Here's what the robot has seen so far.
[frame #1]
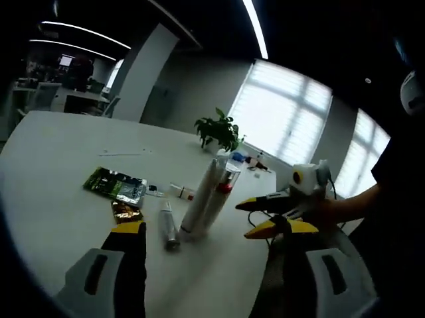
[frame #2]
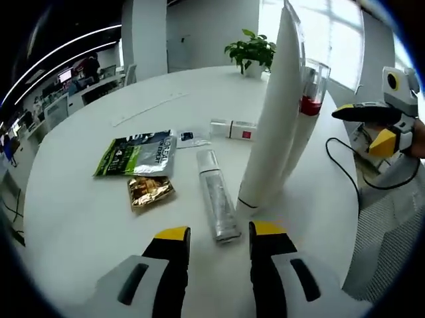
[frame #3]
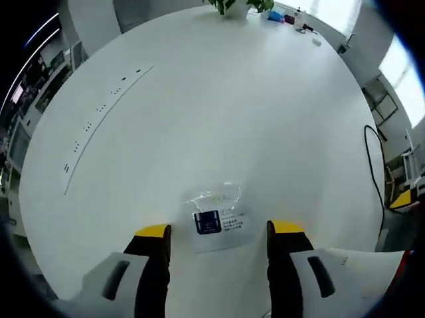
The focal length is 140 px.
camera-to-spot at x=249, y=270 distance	4.1 inches
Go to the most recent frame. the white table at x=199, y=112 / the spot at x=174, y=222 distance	5.1 inches
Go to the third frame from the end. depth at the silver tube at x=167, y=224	9.2 inches
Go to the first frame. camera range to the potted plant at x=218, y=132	42.0 inches
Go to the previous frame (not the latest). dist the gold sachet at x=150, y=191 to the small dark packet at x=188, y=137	5.1 inches
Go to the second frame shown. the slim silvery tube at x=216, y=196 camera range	5.7 inches
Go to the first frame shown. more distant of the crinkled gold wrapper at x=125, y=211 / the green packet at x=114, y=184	the green packet
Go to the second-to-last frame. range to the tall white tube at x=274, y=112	2.5 inches
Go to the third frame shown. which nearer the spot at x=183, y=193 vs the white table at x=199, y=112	the spot at x=183, y=193
